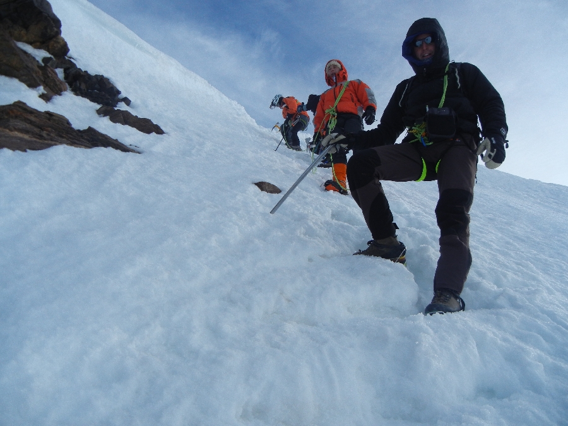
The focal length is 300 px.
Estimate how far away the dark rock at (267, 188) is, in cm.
390.2
